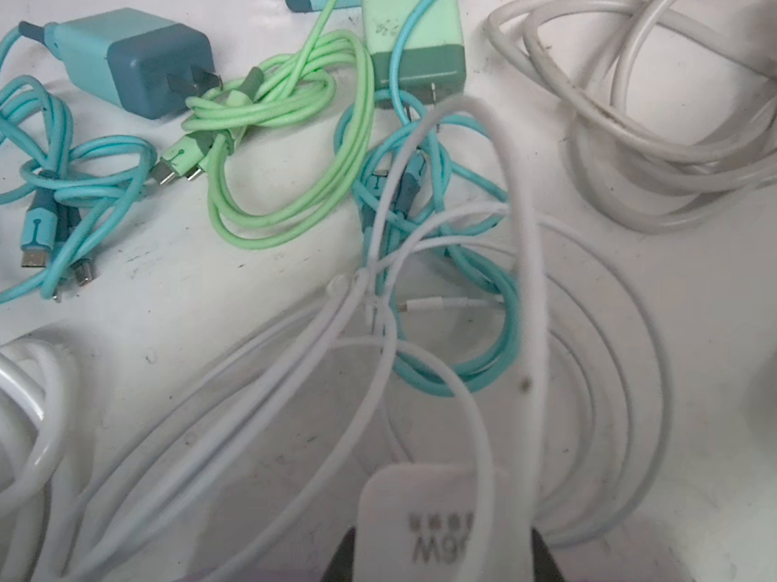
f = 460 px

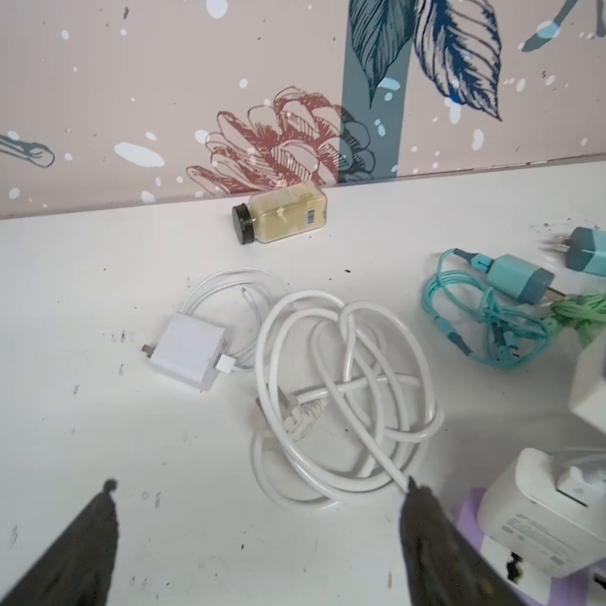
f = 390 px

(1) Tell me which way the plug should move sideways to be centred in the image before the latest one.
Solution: right
